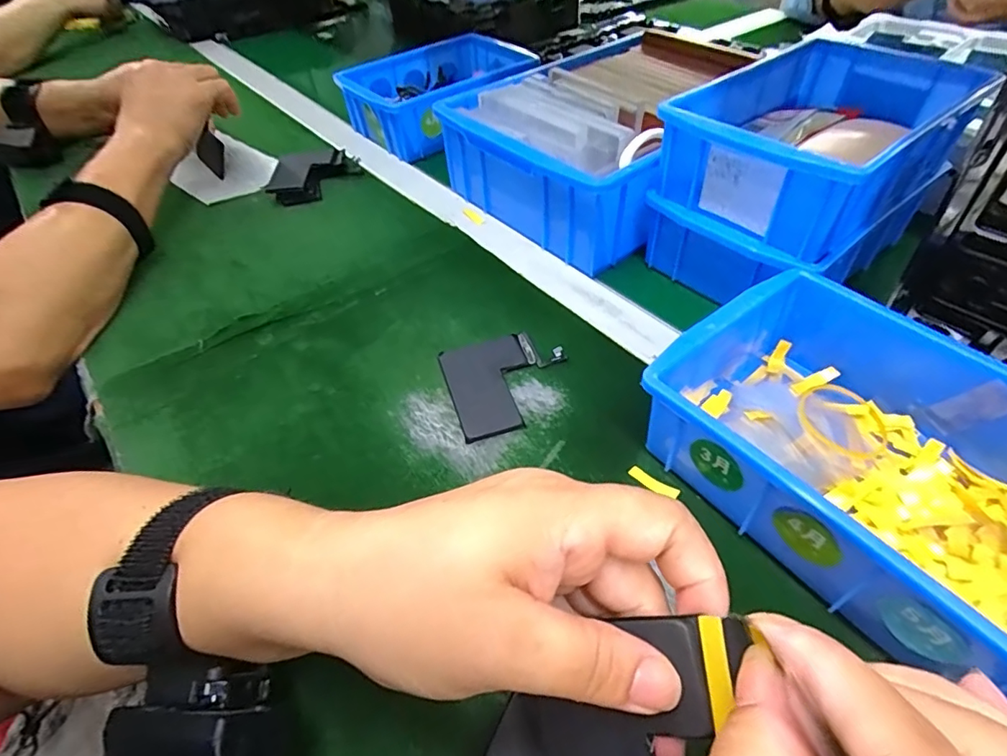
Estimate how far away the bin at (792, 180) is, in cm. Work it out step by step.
Endpoints: (657, 107), (977, 107)
Actual size ≈ 21.9 cm
Size in pixels = 977 - 657 = 320 px
Focal length ≈ 520 px
Distance = focal length × actual size / size in pixels = 520 × 21.9 / 320 = 35.6 cm
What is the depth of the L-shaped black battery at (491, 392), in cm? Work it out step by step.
Endpoints: (449, 393), (567, 358)
Actual size ≈ 8.1 cm
Size in pixels = √((567 - 449)² + (393 - 358)²) = 123 px
Distance = focal length × actual size / size in pixels = 520 × 8.1 / 123 = 34.2 cm
